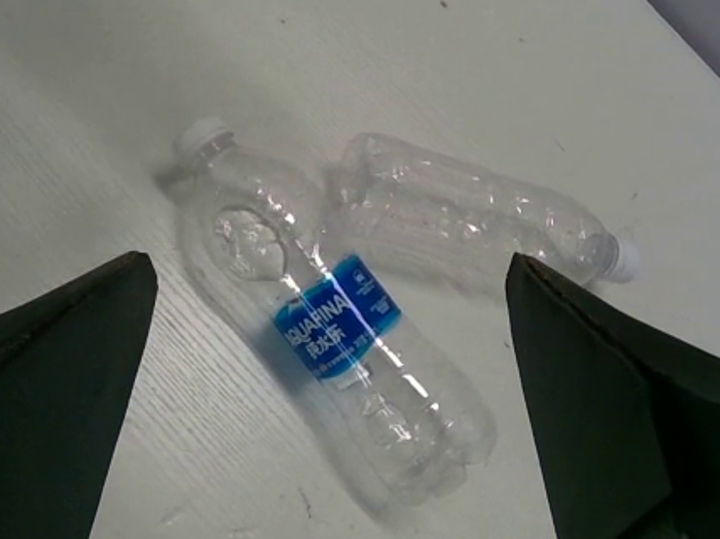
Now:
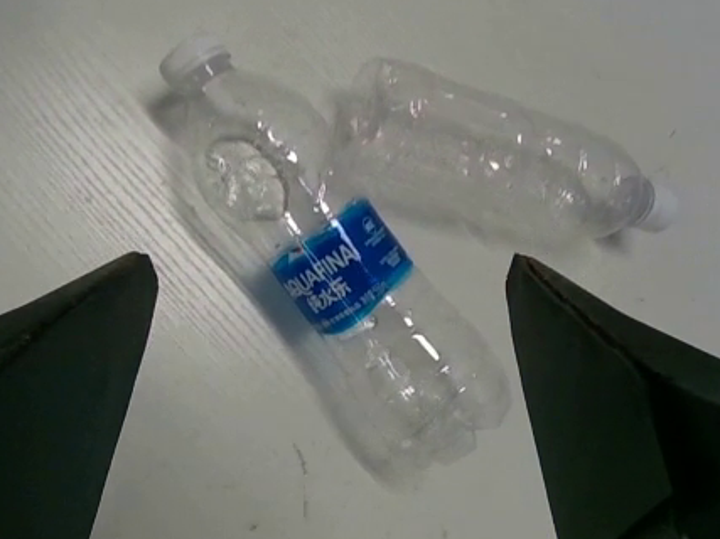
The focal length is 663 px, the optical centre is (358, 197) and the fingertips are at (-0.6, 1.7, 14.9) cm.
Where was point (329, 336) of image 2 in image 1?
[327, 381]
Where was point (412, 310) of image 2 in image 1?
[401, 353]
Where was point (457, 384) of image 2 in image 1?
[446, 420]
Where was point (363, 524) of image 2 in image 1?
out of view
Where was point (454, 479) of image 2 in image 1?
[450, 517]
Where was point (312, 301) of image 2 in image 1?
[310, 347]
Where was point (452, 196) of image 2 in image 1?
[435, 254]
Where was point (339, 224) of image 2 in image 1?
[333, 277]
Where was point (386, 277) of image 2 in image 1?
[377, 322]
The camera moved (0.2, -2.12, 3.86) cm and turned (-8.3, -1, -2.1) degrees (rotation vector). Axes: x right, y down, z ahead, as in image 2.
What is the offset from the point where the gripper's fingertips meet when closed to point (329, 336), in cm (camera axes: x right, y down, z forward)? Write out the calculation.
Match in image 1: (327, 381)
Lens distortion: small
Corrected for the turn = (327, 381) rotated by (8.3, 1, 2.1) degrees = (335, 280)
Shift in y = 280 - 336 = -56 px
Pixels from centre = 280 - 197 = 83 px
Depth = (focal length · move down - pixels from centre · move ahead) / shift = (663 · (-2.12) - 83 · 3.86) / (-56) = (-1405.56 - 320.38) / (-56) = -1725.94 / (-56) = 30.8 cm
Right of the camera = (x - centre x) · depth / focal length = (329 - 358) · 30.8 / 663 = -1.3 cm
Down from the camera = (y - centre y) · depth / focal length = (336 - 197) · 30.8 / 663 = 6.5 cm
From the fingertips = (right, down, depth) - fingertips = (-1.3, 6.5, 30.8) - (-0.6, 1.7, 14.9) = (-0.7, 4.8, 15.9) cm
Between the fingers? no
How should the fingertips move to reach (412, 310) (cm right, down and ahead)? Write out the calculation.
Match in image 1: (401, 353)
Lens distortion: small
Corrected for the turn = (401, 353) rotated by (8.3, 1, 2.1) degrees = (408, 256)
Shift in y = 256 - 310 = -54 px
Pixels from centre = 256 - 197 = 59 px
Depth = (focal length · move down - pixels from centre · move ahead) / shift = (663 · (-2.12) - 59 · 3.86) / (-54) = (-1405.56 - 227.74) / (-54) = -1633.3 / (-54) = 30.2 cm
Right of the camera = (x - centre x) · depth / focal length = (412 - 358) · 30.2 / 663 = 2.5 cm
Down from the camera = (y - centre y) · depth / focal length = (310 - 197) · 30.2 / 663 = 5.1 cm
From the fingertips = (right, down, depth) - fingertips = (2.5, 5.1, 30.2) - (-0.6, 1.7, 14.9) = (3.1, 3.4, 15.3) cm
Between the fingers? no
